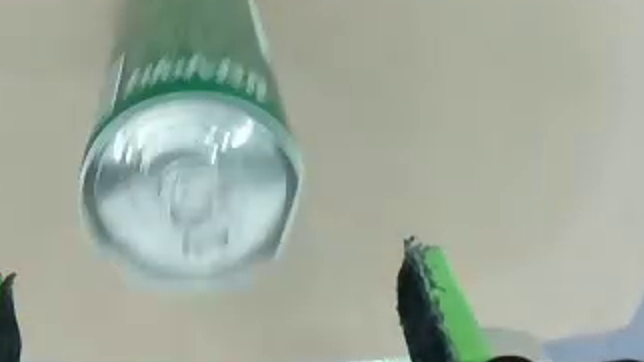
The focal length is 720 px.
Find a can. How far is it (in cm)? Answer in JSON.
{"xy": [183, 127], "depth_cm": 15.4}
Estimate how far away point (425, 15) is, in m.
0.29
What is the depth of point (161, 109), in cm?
15.3
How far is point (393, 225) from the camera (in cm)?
33.0
